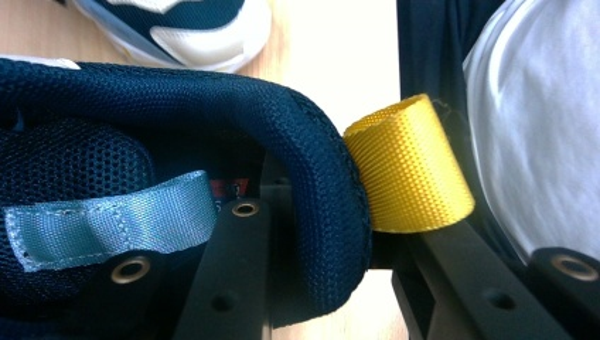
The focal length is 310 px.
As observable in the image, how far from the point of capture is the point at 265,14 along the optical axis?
0.660ft

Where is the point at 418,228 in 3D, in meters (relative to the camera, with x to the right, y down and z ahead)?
(0.028, 0.014, 0.073)

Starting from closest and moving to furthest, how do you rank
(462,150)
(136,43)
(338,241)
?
(338,241), (136,43), (462,150)

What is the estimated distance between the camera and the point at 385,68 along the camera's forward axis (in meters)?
0.232

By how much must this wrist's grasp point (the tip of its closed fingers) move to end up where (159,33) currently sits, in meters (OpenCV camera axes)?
(-0.091, -0.079, 0.078)

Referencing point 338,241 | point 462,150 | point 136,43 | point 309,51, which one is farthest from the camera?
point 462,150

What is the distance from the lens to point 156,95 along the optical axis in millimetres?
90

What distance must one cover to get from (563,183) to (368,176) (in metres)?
0.231

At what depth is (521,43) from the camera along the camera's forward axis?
0.248m

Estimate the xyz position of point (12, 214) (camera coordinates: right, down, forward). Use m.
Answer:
(-0.080, 0.012, 0.085)

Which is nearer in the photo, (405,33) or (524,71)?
(524,71)

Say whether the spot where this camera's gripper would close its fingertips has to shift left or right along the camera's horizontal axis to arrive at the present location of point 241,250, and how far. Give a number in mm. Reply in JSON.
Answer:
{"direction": "left", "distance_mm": 17}

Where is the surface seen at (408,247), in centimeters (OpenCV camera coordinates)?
(2.7, 1.9, 7.8)

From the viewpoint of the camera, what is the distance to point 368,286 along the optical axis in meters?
0.220

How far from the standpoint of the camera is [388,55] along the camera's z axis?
9.18 inches

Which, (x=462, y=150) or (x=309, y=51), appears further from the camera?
(x=462, y=150)

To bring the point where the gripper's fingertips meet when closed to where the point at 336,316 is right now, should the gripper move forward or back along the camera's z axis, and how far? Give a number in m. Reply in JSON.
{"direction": "forward", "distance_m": 0.110}

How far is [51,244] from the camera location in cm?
8.7

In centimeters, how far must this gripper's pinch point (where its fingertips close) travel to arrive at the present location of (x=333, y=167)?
3.2

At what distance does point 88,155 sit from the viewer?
9.1 cm

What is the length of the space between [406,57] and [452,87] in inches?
2.05

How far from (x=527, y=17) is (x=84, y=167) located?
1.057ft

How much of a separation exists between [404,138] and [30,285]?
112 millimetres

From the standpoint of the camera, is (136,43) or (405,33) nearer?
(136,43)

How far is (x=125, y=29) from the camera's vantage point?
189mm

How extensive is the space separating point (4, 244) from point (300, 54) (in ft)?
0.654

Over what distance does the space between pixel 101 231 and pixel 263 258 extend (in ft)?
0.182
